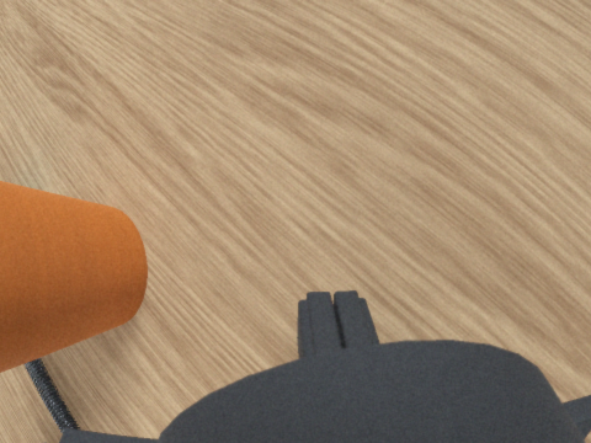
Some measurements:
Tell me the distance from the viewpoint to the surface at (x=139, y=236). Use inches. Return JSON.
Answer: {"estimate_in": 5.5}
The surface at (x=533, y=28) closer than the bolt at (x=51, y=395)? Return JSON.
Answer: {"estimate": true}
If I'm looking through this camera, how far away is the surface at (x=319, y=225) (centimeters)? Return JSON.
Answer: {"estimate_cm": 11.4}
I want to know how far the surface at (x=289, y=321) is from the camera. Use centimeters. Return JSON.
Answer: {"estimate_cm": 11.7}
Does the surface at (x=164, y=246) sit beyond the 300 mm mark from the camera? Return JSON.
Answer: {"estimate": false}
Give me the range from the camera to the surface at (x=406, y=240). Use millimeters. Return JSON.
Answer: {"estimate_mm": 105}
